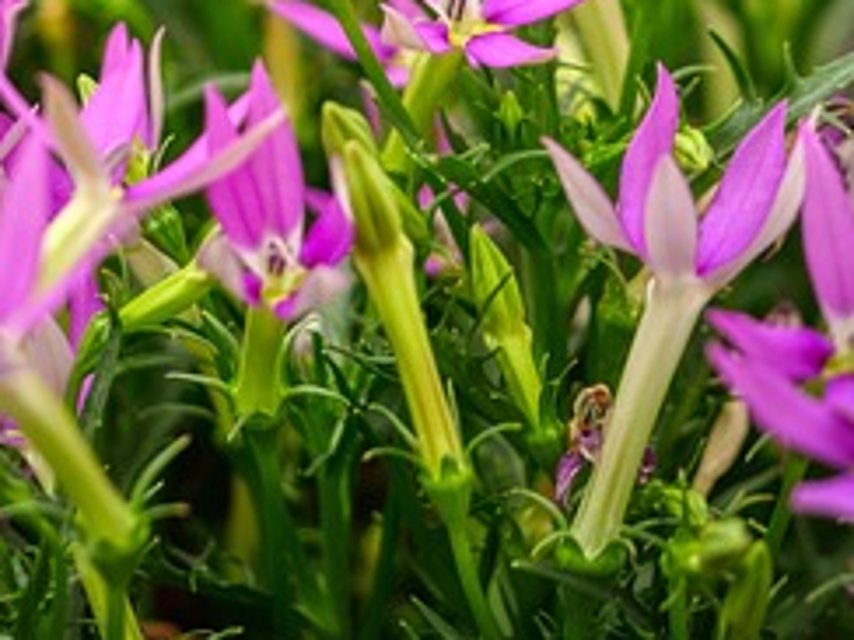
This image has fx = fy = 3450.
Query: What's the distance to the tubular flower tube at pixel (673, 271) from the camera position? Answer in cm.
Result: Roughly 32.9 centimetres.
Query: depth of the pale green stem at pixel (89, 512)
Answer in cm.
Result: Roughly 32.3 centimetres.
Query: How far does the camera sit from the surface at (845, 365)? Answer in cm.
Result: Roughly 32.6 centimetres.
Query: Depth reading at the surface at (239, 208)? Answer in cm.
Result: Roughly 33.8 centimetres.
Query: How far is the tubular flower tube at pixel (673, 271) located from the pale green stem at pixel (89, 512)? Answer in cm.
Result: Roughly 6.0 centimetres.
